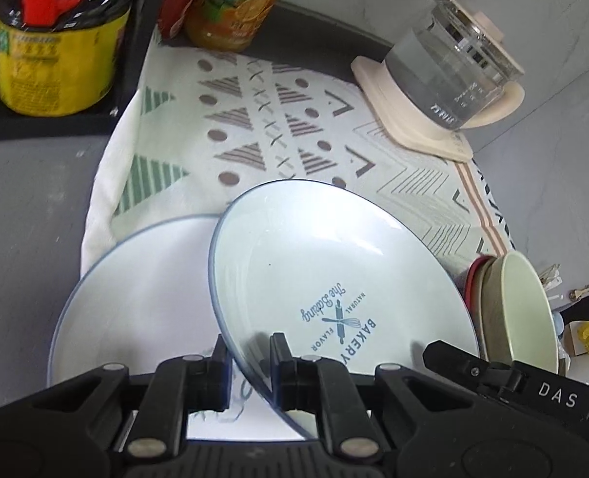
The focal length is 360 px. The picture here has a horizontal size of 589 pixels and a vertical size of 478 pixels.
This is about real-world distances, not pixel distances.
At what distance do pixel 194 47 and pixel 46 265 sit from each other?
11.13 inches

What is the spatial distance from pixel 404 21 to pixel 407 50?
5.55 inches

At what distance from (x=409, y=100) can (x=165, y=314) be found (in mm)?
397

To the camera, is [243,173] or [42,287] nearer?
[42,287]

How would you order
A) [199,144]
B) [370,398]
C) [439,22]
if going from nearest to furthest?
[370,398] < [199,144] < [439,22]

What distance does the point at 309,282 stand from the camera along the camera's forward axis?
0.20 meters

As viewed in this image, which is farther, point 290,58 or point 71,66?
point 290,58

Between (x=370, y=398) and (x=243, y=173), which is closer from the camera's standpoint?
(x=370, y=398)

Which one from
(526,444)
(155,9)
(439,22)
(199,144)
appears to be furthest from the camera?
(439,22)

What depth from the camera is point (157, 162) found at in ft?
0.86

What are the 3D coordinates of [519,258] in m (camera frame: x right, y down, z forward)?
(0.223, 0.017, 0.307)

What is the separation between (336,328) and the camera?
195 millimetres

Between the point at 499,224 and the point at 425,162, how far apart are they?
198mm

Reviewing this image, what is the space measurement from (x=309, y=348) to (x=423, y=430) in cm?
11.8

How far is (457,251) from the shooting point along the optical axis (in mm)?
434

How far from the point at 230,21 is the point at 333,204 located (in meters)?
0.24

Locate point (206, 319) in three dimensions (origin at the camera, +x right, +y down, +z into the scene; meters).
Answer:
(-0.056, 0.051, 0.222)

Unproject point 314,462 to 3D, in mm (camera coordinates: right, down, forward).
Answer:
(4, 39, 55)

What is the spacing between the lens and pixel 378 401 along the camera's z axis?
0.09m

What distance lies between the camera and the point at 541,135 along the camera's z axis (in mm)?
917

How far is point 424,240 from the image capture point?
0.40 meters

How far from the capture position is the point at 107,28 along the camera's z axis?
176 millimetres

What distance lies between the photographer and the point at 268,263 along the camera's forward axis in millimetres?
190
